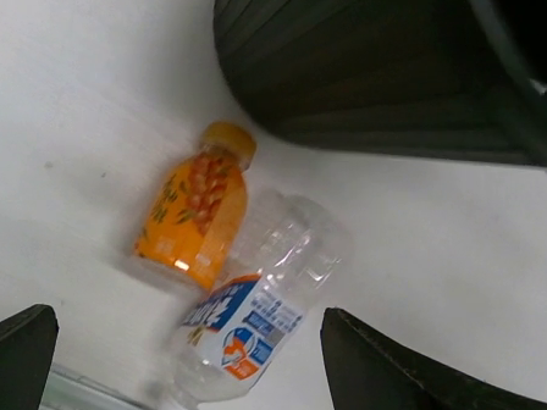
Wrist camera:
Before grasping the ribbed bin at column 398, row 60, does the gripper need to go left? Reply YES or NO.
NO
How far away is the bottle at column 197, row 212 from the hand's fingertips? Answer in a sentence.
I'd put it at 17.4 centimeters.
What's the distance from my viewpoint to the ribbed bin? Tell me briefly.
Around 16.9 centimeters.
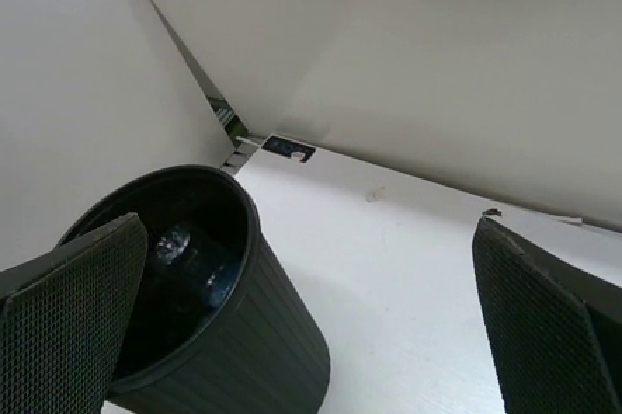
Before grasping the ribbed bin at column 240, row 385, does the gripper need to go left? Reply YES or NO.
YES
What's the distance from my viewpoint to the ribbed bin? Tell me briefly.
Around 50.2 centimeters.
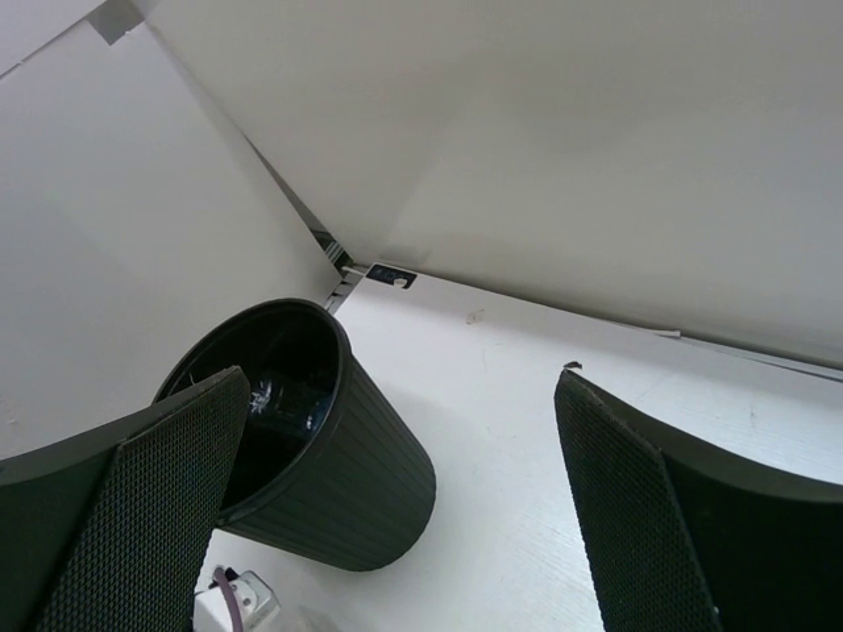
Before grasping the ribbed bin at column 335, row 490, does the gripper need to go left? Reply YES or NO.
YES
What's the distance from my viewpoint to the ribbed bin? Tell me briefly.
Around 46.6 centimeters.
